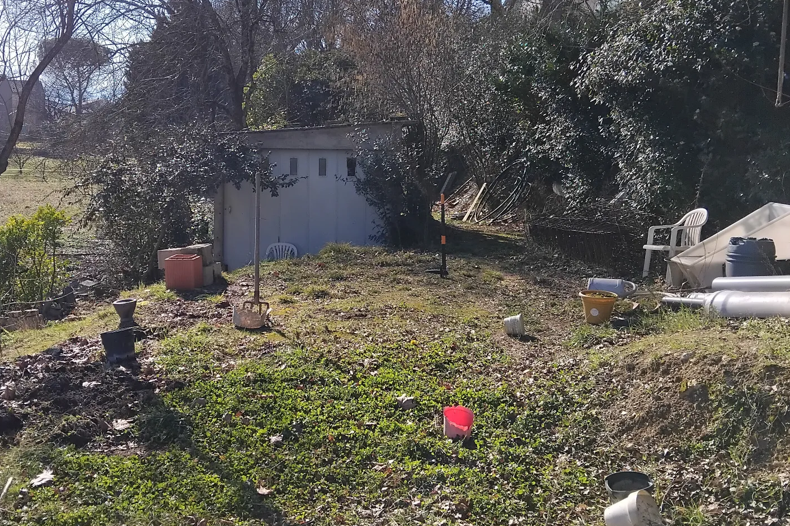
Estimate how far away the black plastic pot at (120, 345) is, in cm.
603.9
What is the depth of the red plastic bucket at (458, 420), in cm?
463.7
